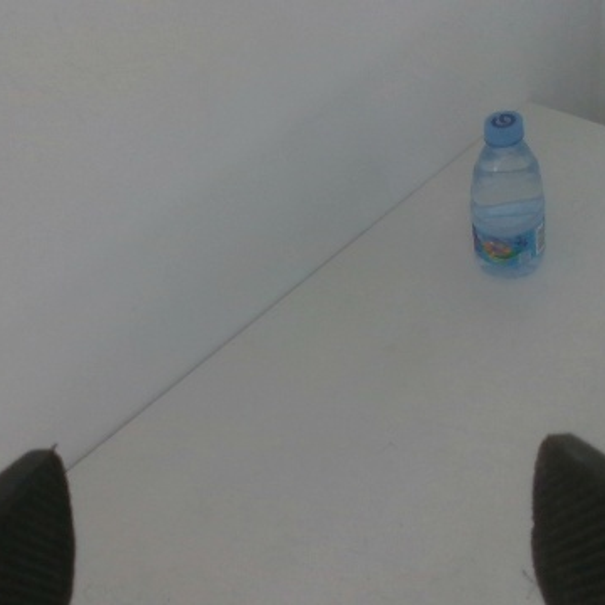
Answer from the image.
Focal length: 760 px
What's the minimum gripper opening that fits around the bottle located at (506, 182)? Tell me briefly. In reality, the bottle located at (506, 182) is 6 centimeters wide.
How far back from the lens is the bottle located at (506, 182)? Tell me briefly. From the viewpoint of this photo, the bottle located at (506, 182) is 65 centimeters away.
